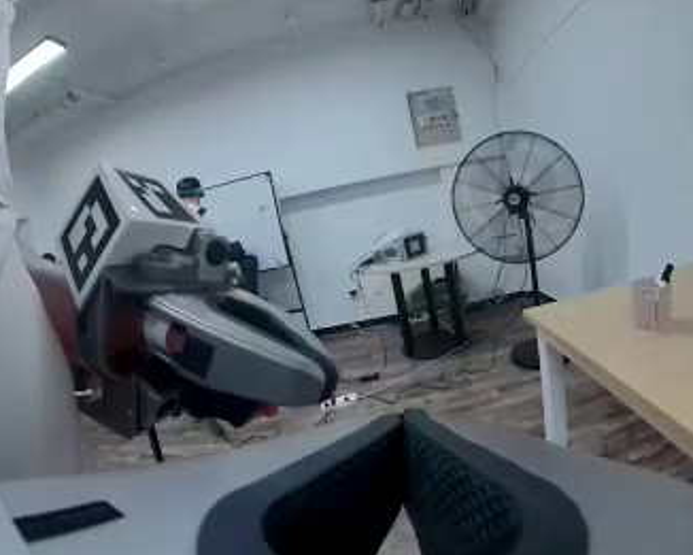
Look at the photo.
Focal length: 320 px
Taking depth into account, pixel (515, 166) and the pen holder at (653, 300) are 1.45 m apart.
Taking depth into account, pixel (581, 464) and pixel (247, 158) are 3.31 m apart.
Taking depth into account, pixel (341, 66) and pixel (186, 294) are 3.26 m apart.
Taking depth into account, pixel (575, 288) and pixel (243, 135) are 3.23 m apart.
